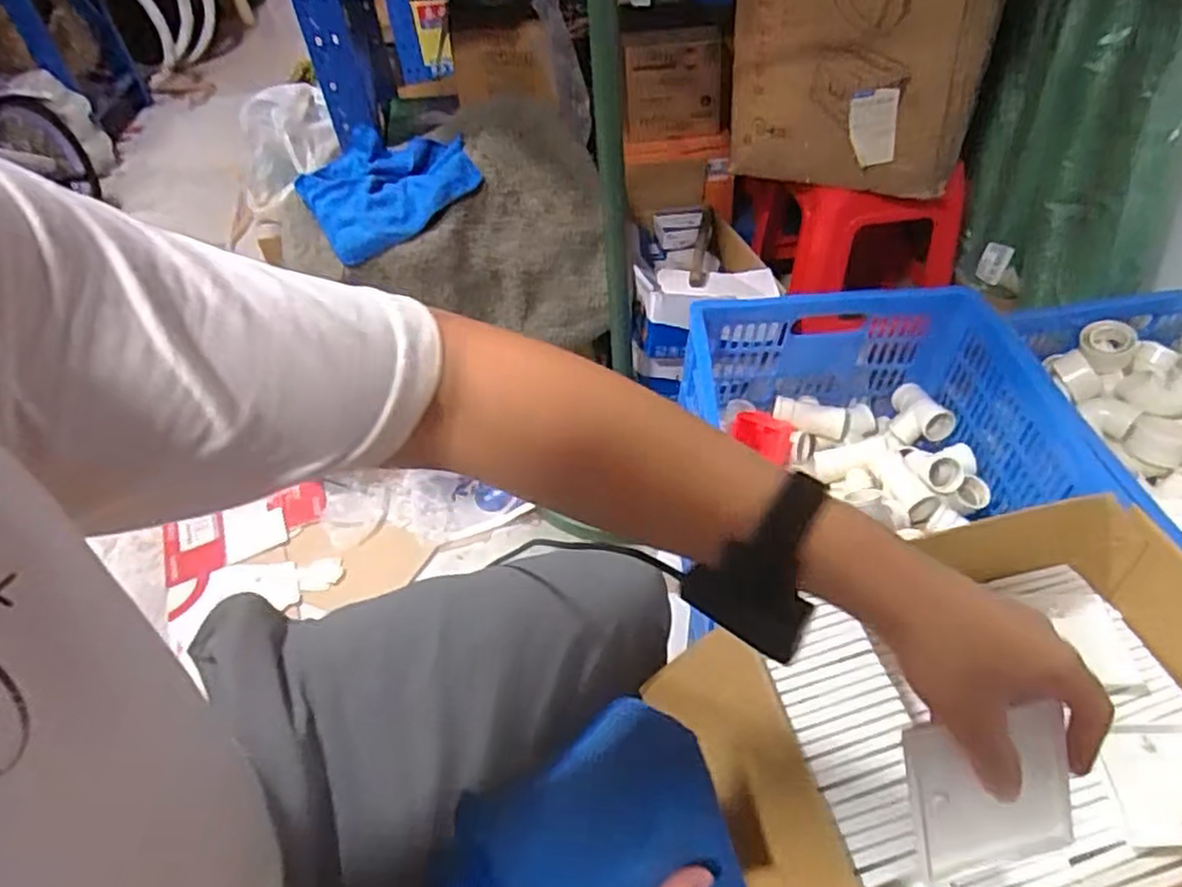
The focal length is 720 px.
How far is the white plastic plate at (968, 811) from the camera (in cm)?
36.7
